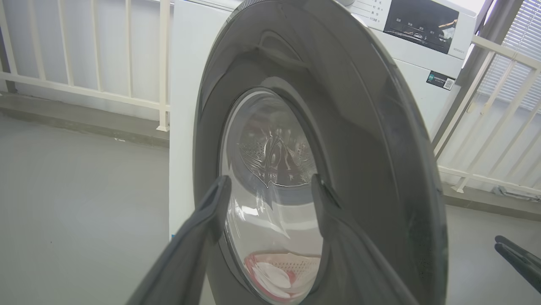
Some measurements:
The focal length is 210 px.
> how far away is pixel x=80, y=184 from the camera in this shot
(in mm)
Pixel x=80, y=184 sits about 856 mm away.
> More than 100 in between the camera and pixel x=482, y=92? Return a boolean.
false
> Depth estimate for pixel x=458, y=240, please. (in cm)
Looks like 107.1 cm.
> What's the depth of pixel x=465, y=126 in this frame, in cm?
Looks like 134.3 cm.
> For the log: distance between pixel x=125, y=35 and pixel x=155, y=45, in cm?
Straight line: 15.8 cm.
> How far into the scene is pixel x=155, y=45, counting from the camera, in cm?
Estimated at 104.7 cm.
